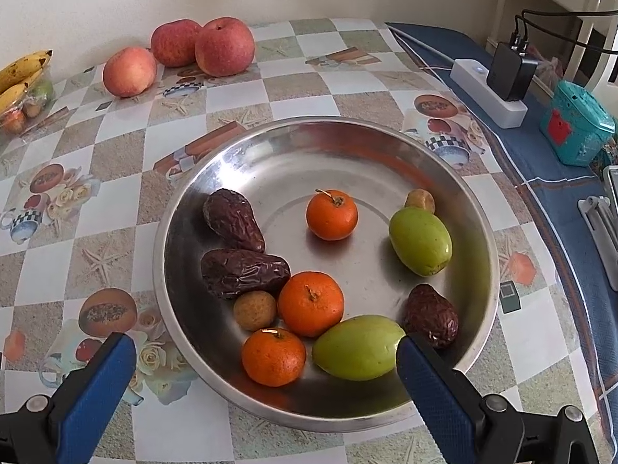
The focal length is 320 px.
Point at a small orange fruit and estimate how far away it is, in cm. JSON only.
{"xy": [272, 354], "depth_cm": 16.2}
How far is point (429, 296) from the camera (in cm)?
17.7
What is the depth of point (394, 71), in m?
0.338
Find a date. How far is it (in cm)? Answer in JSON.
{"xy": [232, 274], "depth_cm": 18.7}
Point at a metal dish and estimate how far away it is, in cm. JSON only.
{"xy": [278, 165], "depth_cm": 26.3}
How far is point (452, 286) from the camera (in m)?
0.196
